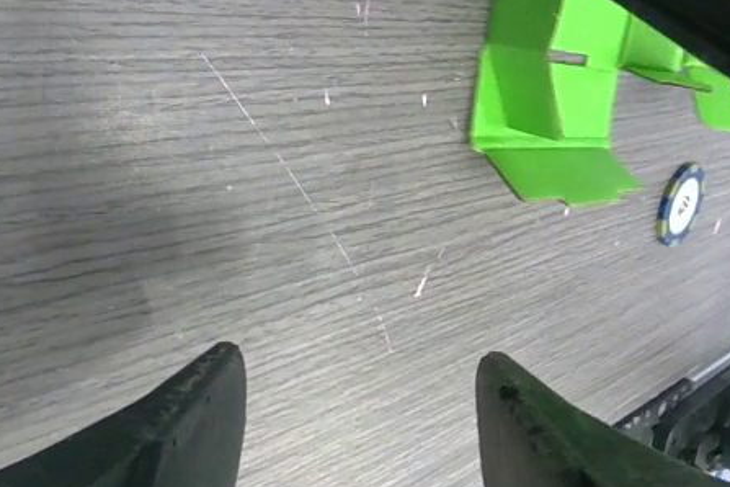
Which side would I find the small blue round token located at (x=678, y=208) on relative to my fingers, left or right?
right
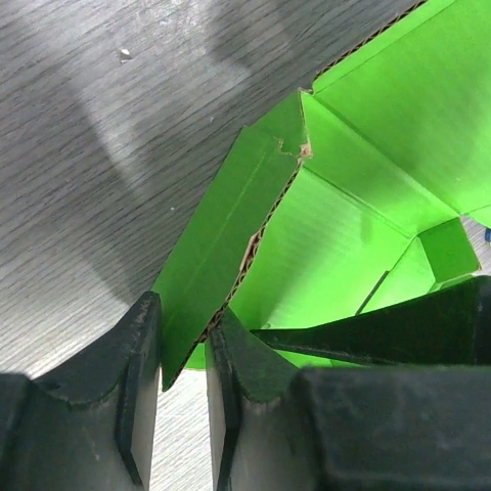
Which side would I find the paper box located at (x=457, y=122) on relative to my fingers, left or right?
right
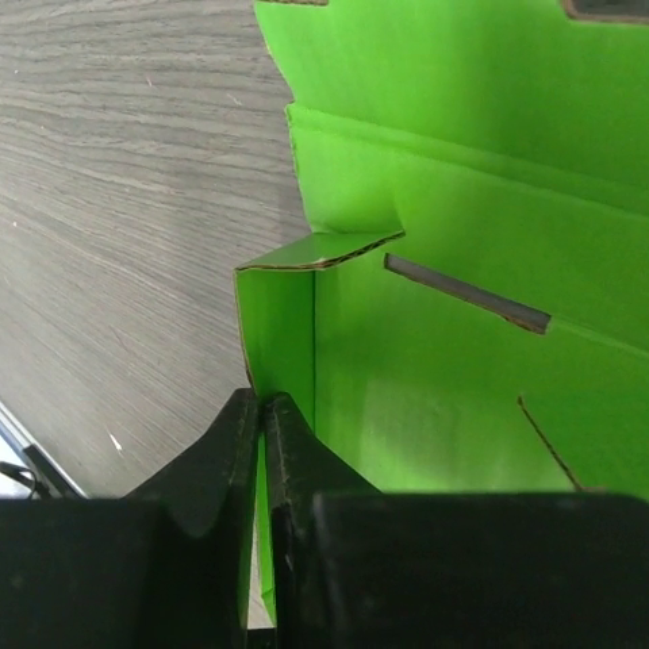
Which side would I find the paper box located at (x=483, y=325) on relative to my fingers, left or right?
right
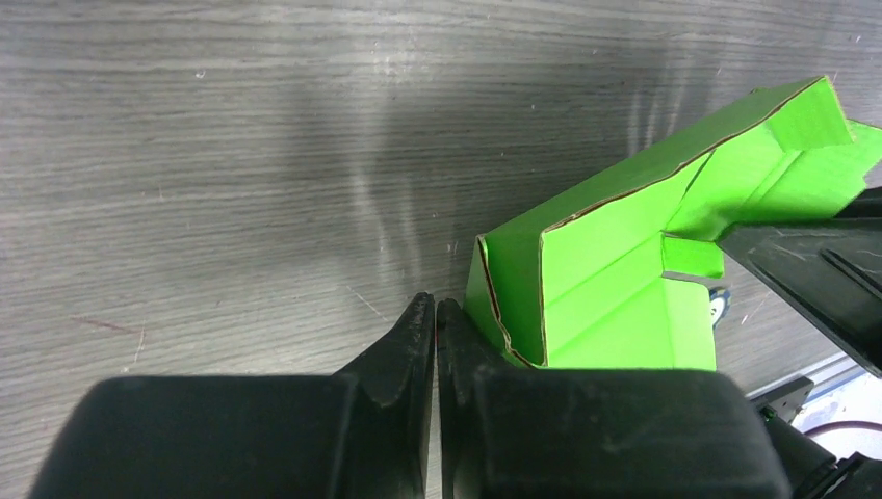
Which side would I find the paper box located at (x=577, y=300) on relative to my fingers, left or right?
right
